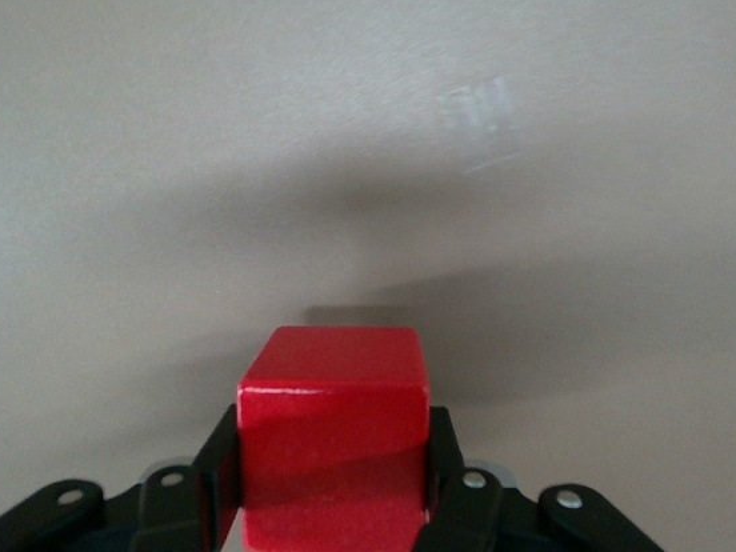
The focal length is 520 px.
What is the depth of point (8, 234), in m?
0.201
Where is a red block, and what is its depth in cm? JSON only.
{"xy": [334, 402], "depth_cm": 13.2}
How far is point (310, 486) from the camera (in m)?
0.134
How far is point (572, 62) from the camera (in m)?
0.186
